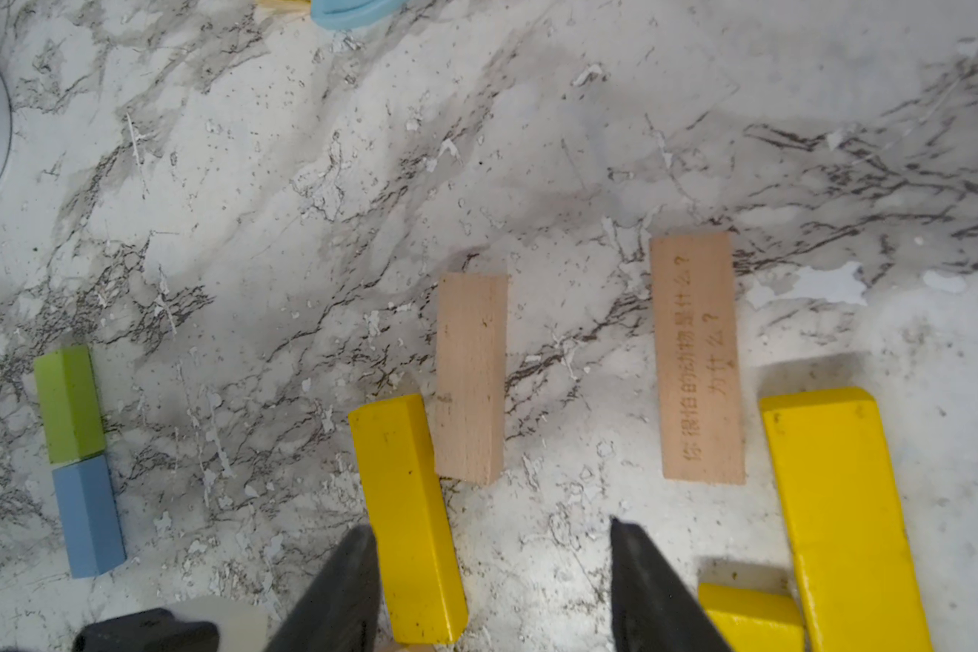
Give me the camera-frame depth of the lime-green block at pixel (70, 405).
283 mm

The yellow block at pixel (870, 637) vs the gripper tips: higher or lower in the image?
lower

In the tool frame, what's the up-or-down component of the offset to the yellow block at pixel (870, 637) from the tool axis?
down: 66 mm

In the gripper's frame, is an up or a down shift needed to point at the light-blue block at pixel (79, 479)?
down

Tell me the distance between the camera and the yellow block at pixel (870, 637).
145 mm

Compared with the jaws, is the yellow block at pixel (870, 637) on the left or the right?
right

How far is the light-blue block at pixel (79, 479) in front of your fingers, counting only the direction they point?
139 mm

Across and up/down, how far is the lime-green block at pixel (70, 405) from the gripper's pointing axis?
left: 236 mm, down: 101 mm

